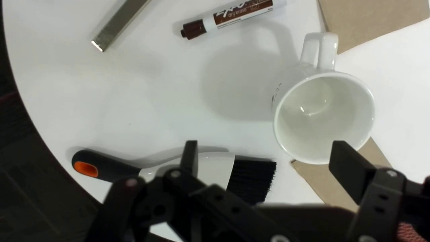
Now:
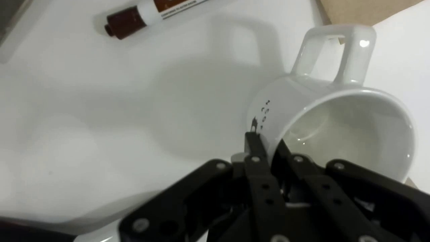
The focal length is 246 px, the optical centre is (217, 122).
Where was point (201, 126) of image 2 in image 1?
[234, 103]
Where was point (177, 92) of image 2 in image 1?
[220, 77]
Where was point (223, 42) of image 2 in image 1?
[255, 45]
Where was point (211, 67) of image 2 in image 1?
[246, 61]
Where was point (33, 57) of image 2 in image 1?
[133, 47]
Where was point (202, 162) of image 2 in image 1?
[232, 129]
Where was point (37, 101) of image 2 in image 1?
[131, 75]
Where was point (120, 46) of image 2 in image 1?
[187, 43]
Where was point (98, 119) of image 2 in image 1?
[167, 91]
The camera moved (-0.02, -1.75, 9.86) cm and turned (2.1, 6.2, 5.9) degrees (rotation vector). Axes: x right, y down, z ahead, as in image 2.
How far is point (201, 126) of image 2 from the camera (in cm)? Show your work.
In image 1: (234, 103)
Lens distortion: small
Corrected for the turn = (234, 103) rotated by (-2.1, -6.2, -5.9) degrees = (206, 112)
Disparity in y = 112 - 126 = -14 px
Pixels from centre = 112 - 122 = -10 px
Depth = (focal length * move down - pixels from centre * move ahead) / disparity = (246 * (-1.75) - (-10) * 9.86) / (-14) = (-430.5 - (-98.6)) / (-14) = -331.9 / (-14) = 23.7 cm
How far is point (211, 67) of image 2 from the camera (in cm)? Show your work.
In image 1: (246, 61)
Lens distortion: small
Corrected for the turn = (246, 61) rotated by (-2.1, -6.2, -5.9) degrees = (213, 70)
Disparity in y = 70 - 67 = 3 px, too small to triangulate
Depth ~ 21.0 cm
